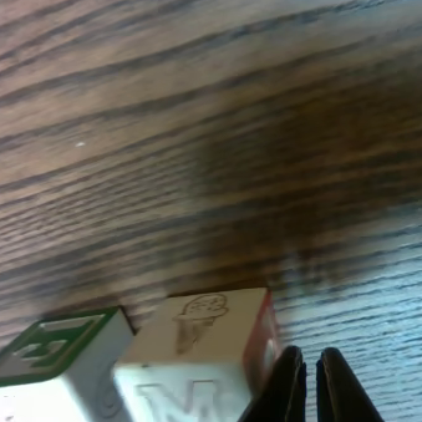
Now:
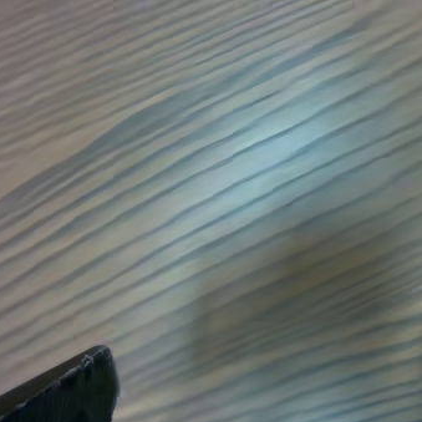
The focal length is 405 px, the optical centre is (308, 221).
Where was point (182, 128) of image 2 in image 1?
out of view
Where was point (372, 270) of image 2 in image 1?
out of view
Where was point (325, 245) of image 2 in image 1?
out of view
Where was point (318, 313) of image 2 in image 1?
out of view
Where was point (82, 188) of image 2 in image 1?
out of view
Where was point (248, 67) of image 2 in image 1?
out of view
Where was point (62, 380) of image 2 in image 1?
on the gripper
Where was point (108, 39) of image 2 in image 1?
out of view
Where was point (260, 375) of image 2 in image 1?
out of view
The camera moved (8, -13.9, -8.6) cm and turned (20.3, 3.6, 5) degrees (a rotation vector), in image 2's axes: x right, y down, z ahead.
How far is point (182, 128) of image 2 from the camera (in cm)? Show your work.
Match in image 1: out of view, so can't triangulate
Estimated depth ≈ 17.7 cm
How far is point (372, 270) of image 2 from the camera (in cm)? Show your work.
Match in image 1: out of view, so can't triangulate
Estimated depth ≈ 17.7 cm
